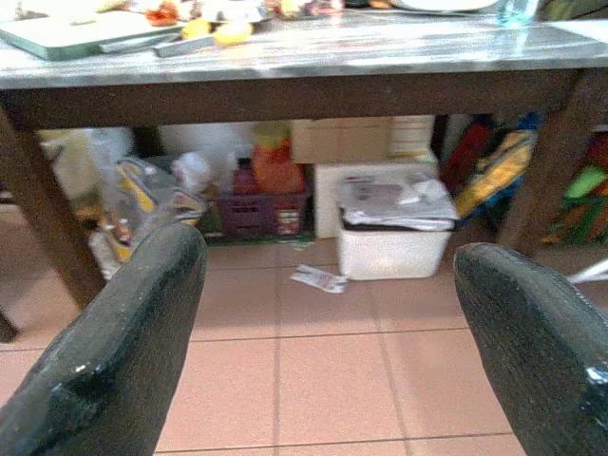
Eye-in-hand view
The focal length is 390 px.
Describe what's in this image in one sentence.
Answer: Two dark gripper fingers reach over a tiled floor toward a table with food and utensils on top and boxes, bags and a crate stored underneath.
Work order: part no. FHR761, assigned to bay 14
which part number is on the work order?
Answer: FHR761
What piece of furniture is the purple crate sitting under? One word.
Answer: Table
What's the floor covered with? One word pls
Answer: Tiles
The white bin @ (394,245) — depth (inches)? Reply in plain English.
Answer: It's about 41.5in away.
